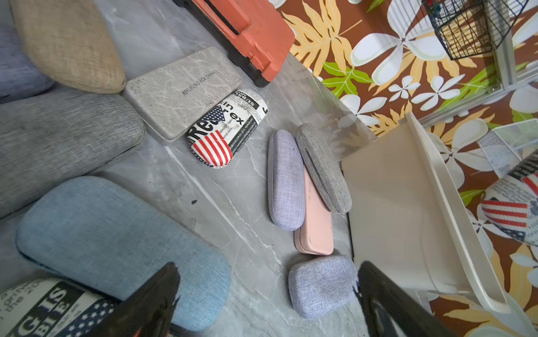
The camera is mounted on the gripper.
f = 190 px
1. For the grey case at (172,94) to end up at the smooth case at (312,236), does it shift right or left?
right
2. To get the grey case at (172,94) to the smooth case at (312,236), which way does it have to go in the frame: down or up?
down
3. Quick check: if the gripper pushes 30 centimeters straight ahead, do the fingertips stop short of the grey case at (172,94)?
nope
